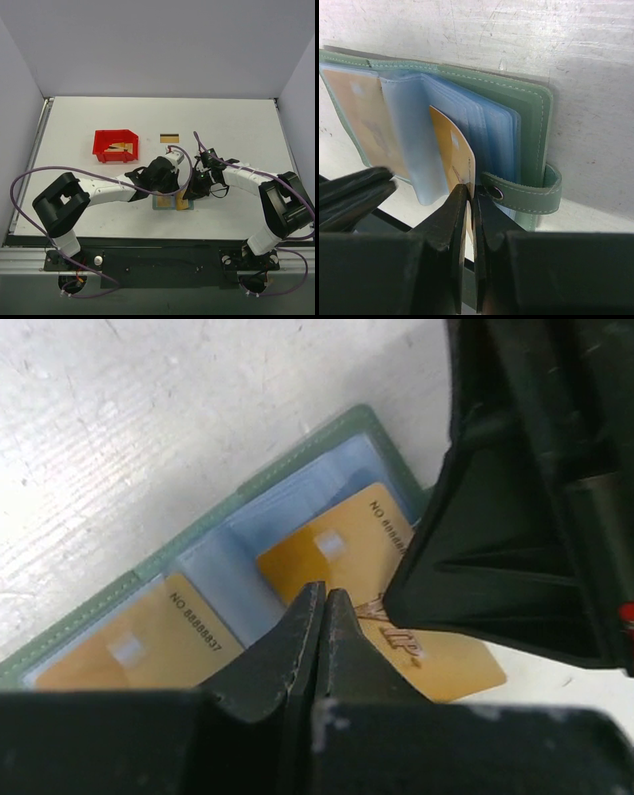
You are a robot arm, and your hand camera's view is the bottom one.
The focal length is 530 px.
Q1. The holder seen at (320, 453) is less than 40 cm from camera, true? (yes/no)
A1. yes

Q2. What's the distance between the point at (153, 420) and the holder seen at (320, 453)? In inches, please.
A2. Estimated: 2.3 in.

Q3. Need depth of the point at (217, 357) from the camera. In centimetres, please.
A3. Around 17.9 cm.

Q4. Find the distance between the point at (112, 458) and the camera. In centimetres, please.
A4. Maybe 17.3 cm.

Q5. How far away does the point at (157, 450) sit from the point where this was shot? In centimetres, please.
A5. 17.7 cm or so.

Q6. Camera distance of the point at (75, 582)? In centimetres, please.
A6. I'd say 17.4 cm.

